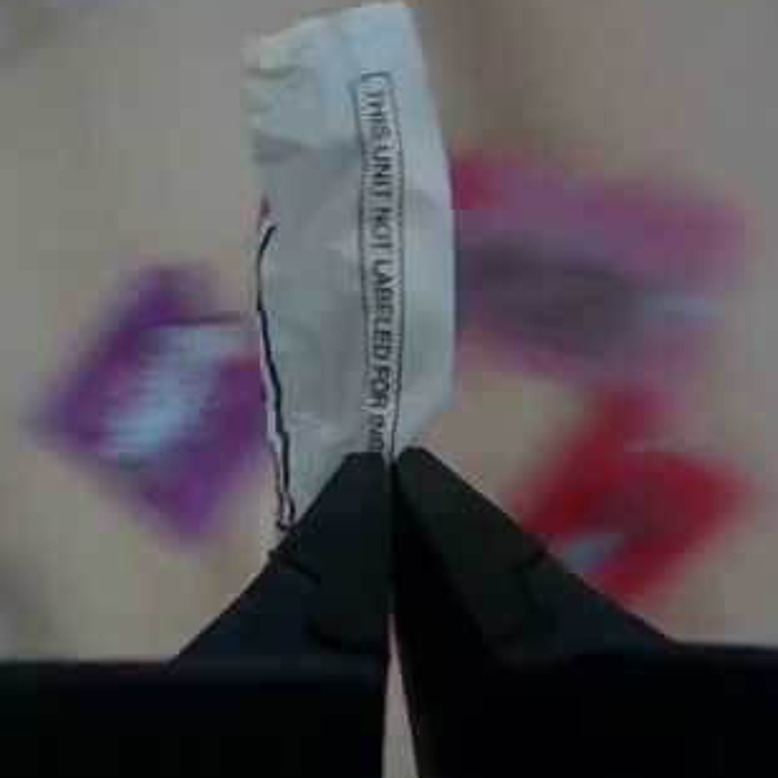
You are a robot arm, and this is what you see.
Is the width of the purple candy packet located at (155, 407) larger than 0.08m? Write 1 for yes and 0 for no.
Answer:
0
Considering only horizontal position, should the purple candy packet be moved right or left to be centred in the frame?
Answer:
right
i want the long whitish-cream candy located at (357, 228) where the purple candy packet located at (155, 407) is. how far left/right, up/down and forward/back in camera terms? Roughly is fine.
Answer:
left 0.05m; down 0.04m; forward 0.17m
